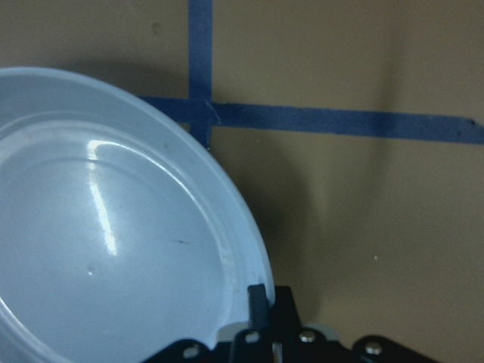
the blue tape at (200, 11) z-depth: 13.7 centimeters
